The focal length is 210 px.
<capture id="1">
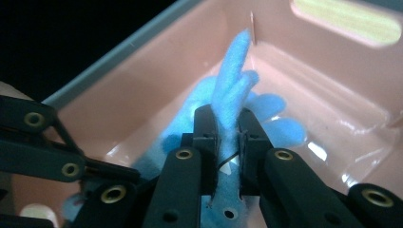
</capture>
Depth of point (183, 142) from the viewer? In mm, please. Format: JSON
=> {"estimate_mm": 85}
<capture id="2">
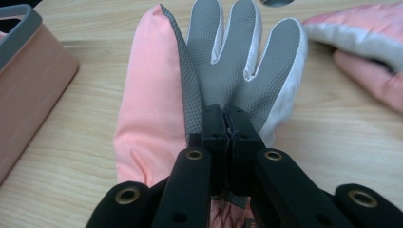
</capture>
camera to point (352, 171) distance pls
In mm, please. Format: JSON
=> {"estimate_mm": 154}
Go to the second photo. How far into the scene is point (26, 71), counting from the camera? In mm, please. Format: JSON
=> {"estimate_mm": 237}
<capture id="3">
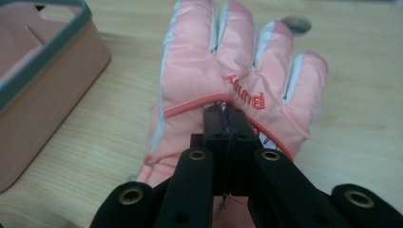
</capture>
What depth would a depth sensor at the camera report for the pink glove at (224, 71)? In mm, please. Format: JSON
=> {"estimate_mm": 126}
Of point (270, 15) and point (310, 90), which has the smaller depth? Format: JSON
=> {"estimate": "point (310, 90)"}
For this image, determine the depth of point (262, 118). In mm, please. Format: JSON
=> {"estimate_mm": 128}
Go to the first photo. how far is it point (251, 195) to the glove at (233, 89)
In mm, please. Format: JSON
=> {"estimate_mm": 44}
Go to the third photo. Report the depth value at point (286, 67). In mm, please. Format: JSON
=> {"estimate_mm": 149}
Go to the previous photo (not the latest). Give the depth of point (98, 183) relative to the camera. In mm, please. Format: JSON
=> {"estimate_mm": 201}
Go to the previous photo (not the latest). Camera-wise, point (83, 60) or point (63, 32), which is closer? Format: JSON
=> {"estimate": "point (83, 60)"}
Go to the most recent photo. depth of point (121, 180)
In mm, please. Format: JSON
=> {"estimate_mm": 226}
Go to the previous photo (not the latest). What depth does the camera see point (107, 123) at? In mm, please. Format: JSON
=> {"estimate_mm": 240}
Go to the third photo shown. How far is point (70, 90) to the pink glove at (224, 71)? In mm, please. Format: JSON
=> {"estimate_mm": 243}
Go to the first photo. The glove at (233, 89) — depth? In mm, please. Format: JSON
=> {"estimate_mm": 92}
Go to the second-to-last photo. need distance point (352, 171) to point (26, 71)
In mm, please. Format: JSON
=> {"estimate_mm": 340}
